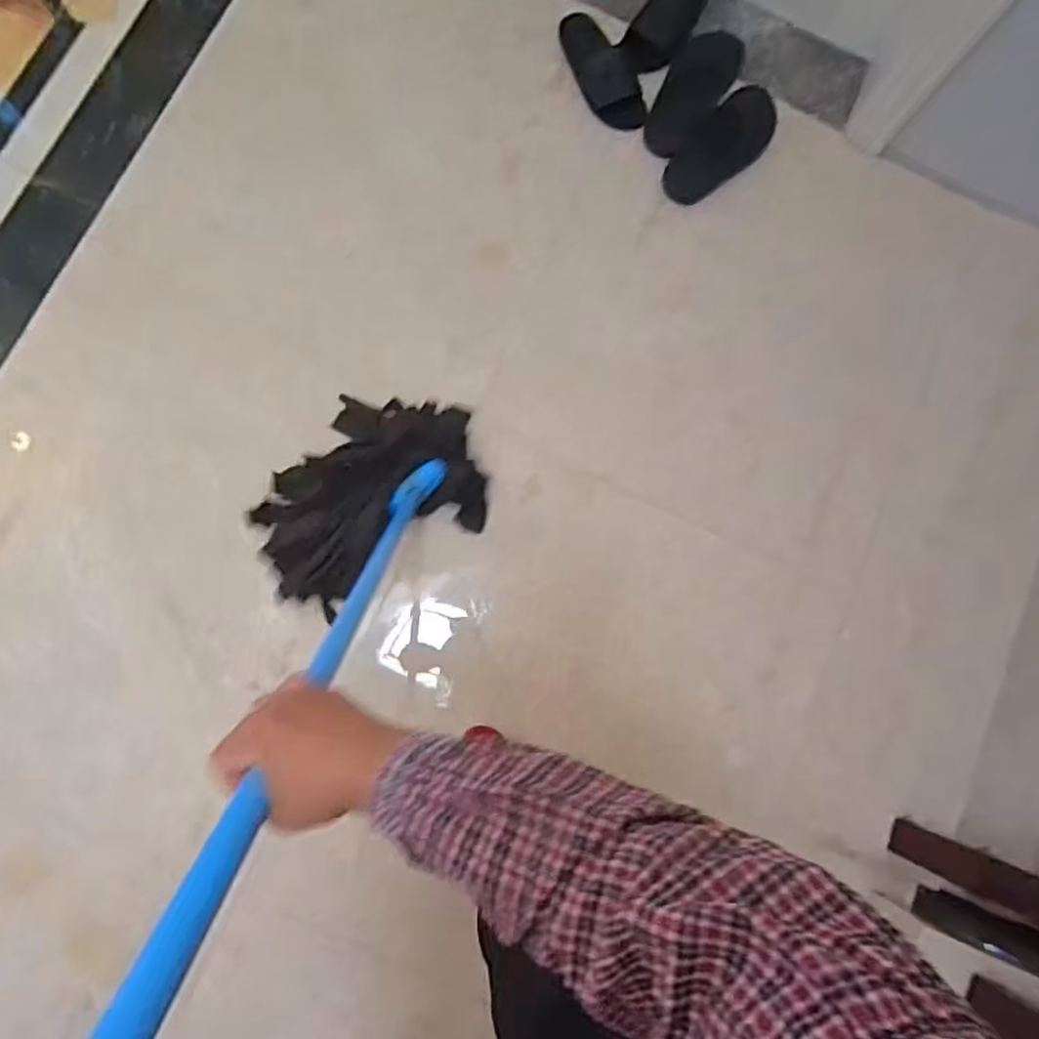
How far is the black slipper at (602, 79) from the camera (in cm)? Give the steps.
Edge pixels: (573, 13), (633, 131)
Real size across the view ≈ 25.0 cm
Size in the image = √((633 − 573)² + (131 − 13)²) = 132 px
Focal length ≈ 710 px
Depth = focal length × real size / size in the image = 710 × 25.0 / 132 = 134.5 cm
